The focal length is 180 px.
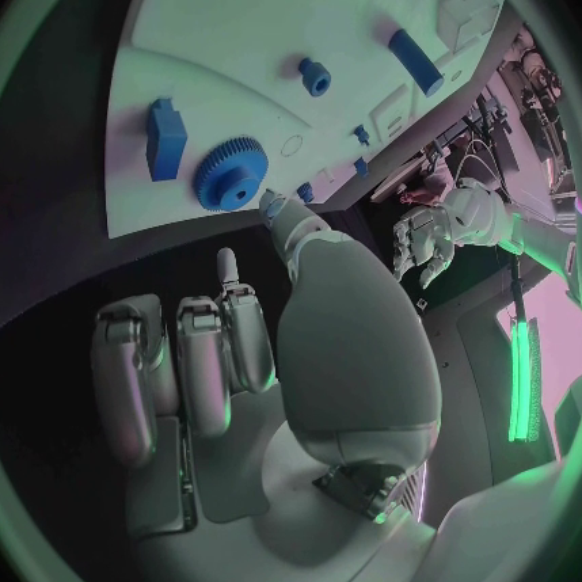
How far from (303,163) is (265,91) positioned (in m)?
0.125

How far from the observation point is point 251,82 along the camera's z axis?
0.222ft

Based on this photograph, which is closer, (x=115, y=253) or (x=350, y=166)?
(x=115, y=253)

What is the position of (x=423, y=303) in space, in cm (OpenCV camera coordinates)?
(225.0, 18.9, 264.6)

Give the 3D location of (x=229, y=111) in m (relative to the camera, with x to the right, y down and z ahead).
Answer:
(-0.036, -0.087, 0.086)

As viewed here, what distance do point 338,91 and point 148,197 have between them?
161 millimetres

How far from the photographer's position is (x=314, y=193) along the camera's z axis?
0.315m

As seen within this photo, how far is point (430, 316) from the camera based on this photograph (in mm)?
2445

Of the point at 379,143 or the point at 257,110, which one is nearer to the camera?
the point at 257,110

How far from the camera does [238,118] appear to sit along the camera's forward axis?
94 millimetres

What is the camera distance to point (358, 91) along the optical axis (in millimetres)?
118

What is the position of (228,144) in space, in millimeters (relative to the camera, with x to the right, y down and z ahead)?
(-42, -81, 105)

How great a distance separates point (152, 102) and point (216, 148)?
5.4 centimetres

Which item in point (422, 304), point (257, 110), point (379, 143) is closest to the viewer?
point (257, 110)

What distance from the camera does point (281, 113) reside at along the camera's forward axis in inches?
4.27

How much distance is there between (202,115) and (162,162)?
0.128ft

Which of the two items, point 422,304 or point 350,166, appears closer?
point 350,166

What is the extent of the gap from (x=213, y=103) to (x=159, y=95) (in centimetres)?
3.1

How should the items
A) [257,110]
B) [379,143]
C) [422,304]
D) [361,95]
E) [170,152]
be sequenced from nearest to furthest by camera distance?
[170,152] < [257,110] < [361,95] < [379,143] < [422,304]

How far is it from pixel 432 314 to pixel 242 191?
331.1cm

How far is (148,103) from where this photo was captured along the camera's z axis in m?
0.053

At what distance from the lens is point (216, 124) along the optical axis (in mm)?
88

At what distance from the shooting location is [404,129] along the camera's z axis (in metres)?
0.245
